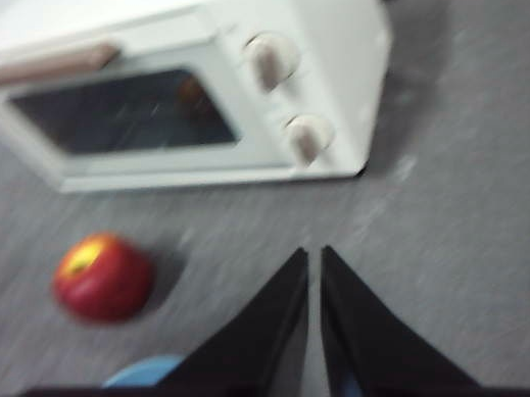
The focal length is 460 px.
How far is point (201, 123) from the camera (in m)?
0.397
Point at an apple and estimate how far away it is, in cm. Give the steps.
Position in the image: (103, 278)
Endpoints: (65, 255), (142, 306)
Apparent size = sqrt((142 - 65)^2 + (306 - 255)^2) = 92 px
Real size ≈ 7.5 cm
Distance = focal length * real size / apparent size = 460 * 7.5 / 92 = 37.5 cm
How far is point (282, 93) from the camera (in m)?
0.341
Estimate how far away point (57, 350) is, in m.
0.395
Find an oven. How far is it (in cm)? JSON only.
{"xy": [197, 102], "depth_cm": 37.7}
